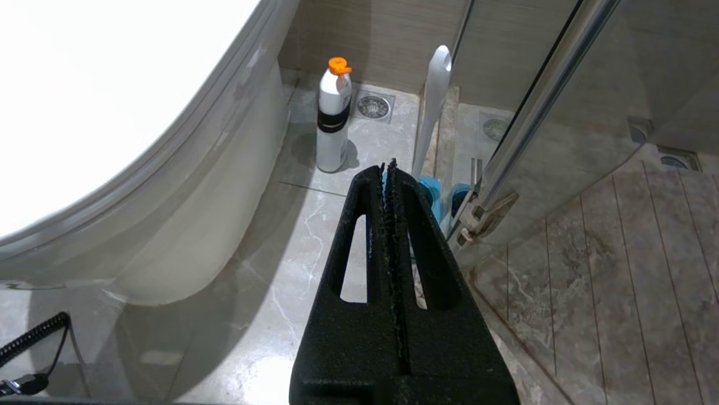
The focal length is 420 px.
Tell me how far into the scene the white bottle at 334,123 sits, measured from the camera. Tell me briefly.
Close to 27.0 inches.
how far past the point at 29,185 is the point at 107,318, depth-wise
Answer in a sentence.
It's 11.6 inches deeper.
i need the depth for the point at 79,264
Answer in a sentence.
I'd say 13.9 inches.
Range to the point at 650,215? Tell me briefly.
31.6 inches from the camera.
How far into the scene is the point at 296,130, counting from the camera? Answer in a sentence.
I'd say 33.0 inches.
Distance of the point at 532,22 from the lens? Answer in a sentence.
The depth is 29.8 inches.
What is the true 3D distance from the point at 29,185 to the white bottle at 334,123? Tell me briefly.
Best guess: 17.7 inches.
